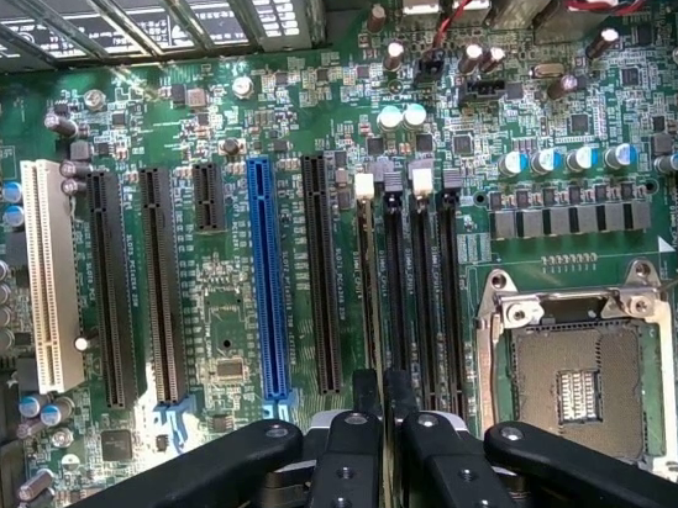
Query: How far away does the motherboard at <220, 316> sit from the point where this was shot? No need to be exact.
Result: 8 in
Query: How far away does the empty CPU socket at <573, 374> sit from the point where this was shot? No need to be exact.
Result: 7 in
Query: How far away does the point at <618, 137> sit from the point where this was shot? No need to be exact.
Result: 7 in
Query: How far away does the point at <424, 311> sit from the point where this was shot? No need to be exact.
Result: 7 in
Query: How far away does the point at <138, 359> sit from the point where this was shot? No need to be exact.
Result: 8 in
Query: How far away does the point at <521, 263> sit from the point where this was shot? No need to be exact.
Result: 7 in
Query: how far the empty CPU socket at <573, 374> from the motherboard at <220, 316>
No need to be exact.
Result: 6 in
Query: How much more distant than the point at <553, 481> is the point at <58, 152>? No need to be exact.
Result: 4 in
